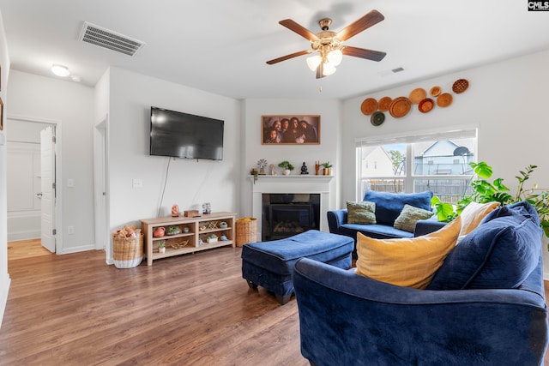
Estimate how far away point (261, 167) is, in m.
4.496
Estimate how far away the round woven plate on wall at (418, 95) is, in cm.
379.3
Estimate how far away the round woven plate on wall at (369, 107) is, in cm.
431.6
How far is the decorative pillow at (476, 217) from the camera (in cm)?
176.8
